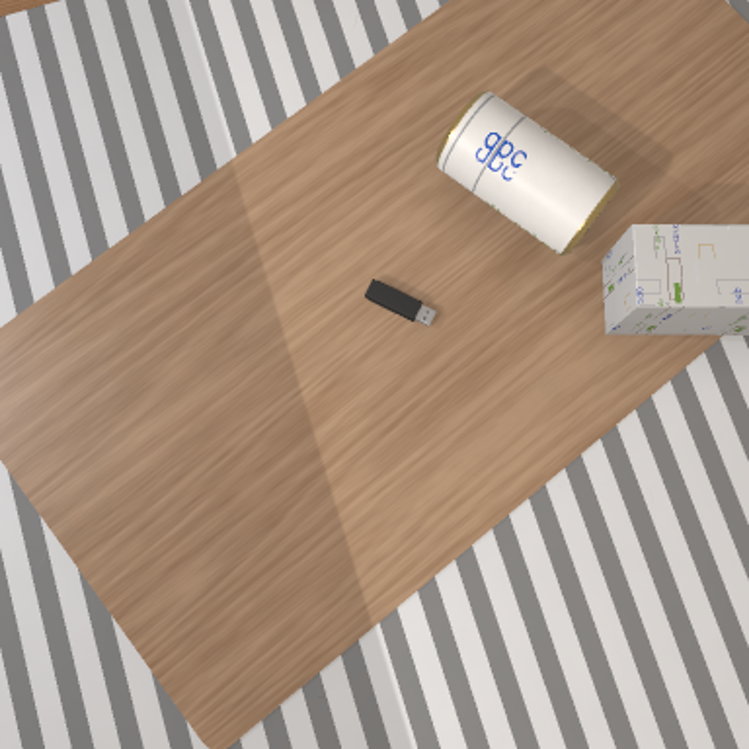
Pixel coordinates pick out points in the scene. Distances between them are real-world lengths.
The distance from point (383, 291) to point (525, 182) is 13 cm.
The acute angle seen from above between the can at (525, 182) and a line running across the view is 38°.
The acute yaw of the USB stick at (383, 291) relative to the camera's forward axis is 68°.
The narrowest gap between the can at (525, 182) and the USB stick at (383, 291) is 9 cm.
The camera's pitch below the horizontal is 79°.
